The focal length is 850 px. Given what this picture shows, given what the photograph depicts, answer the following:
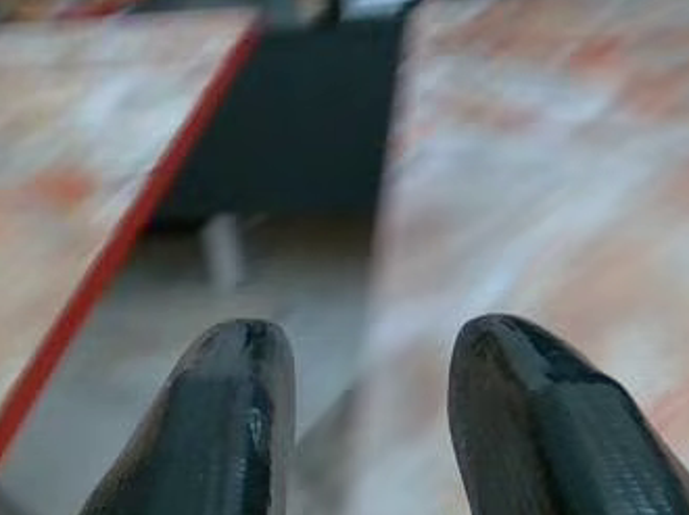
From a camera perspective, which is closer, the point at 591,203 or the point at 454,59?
the point at 591,203

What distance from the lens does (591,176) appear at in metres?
0.453

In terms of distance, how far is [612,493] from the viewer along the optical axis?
0.064 meters

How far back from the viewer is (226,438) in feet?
0.226

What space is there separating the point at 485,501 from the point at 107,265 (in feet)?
1.265

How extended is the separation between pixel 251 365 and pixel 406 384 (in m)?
0.249

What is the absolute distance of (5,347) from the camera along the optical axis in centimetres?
37.3

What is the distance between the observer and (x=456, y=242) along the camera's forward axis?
0.410 metres

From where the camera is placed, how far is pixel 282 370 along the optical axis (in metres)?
0.089

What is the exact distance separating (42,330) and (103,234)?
0.286ft

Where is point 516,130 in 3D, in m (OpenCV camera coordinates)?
(0.101, -0.075, 0.513)

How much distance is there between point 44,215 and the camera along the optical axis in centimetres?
48.2

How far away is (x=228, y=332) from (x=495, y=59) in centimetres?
57.1

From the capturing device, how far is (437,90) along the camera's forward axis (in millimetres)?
583

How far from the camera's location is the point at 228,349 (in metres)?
0.085

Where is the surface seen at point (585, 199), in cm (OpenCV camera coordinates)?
(12.0, -2.9, 43.2)

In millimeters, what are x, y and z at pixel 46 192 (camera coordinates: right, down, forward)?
(-181, -39, 506)

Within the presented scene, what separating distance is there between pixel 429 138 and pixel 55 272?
231mm

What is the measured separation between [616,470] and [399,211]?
0.379m
